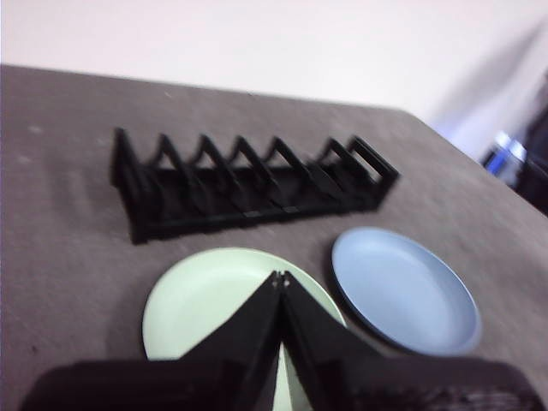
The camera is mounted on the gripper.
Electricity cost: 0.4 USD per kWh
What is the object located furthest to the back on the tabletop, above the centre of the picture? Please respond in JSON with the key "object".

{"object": "black slotted rack"}

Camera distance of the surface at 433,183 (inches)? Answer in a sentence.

Relative to the camera, the surface at 433,183 sits at a depth of 32.5 in.

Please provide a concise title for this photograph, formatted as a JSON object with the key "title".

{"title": "Two Plates and a Black Rack on a Table"}

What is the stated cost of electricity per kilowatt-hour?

0.4 USD per kWh

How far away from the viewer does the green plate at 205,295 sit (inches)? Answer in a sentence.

In this image, the depth of the green plate at 205,295 is roughly 15.9 in.

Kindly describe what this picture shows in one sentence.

The picture shows a pale green plate and a blue plate on a brown tabletop in front of a black slotted rack, with a dark gripper visible at the bottom edge.

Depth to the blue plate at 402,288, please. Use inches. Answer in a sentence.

The blue plate at 402,288 is at a depth of 20.5 in.

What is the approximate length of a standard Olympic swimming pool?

A standard Olympic swimming pool is 50 metres long.

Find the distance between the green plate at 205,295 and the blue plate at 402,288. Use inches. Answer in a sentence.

As the crow flies, the green plate at 205,295 to the blue plate at 402,288 is 10.6 in.

